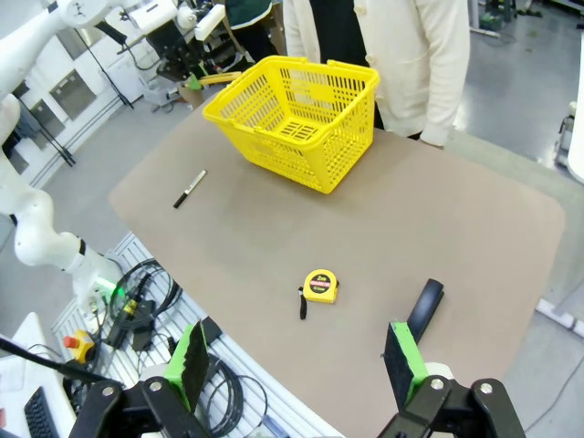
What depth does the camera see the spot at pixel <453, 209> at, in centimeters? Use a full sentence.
The spot at pixel <453, 209> has a depth from the camera of 60.5 centimeters.

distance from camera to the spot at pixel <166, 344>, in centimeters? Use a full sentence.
The spot at pixel <166, 344> lies at roughly 80.2 centimeters from the camera.

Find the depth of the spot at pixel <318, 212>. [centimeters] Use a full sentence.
Along the camera's viewing axis, the spot at pixel <318, 212> is 70.5 centimeters out.

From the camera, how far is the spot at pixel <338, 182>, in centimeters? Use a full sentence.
Along the camera's viewing axis, the spot at pixel <338, 182> is 70.8 centimeters out.

